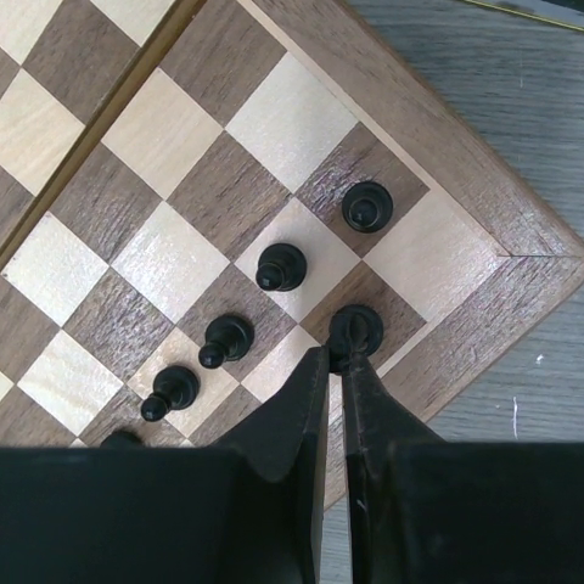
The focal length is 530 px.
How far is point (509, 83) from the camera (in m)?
0.18
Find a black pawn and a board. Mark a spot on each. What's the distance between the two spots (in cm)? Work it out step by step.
Black pawn: at (230, 331), depth ≈ 17.3 cm
Board: at (276, 112), depth ≈ 16.2 cm
Gap in the image plane ≈ 7.0 cm
Depth gap = 17.3 - 16.2 = 1.1 cm
Total distance = sqrt(gap in the image plane^2 + depth gap^2) = sqrt(7.0^2 + 1.1^2) = 7.1 cm
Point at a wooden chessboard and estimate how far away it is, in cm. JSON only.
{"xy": [65, 206], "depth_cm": 17.5}
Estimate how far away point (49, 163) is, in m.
0.17
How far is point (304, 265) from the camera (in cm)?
16.9
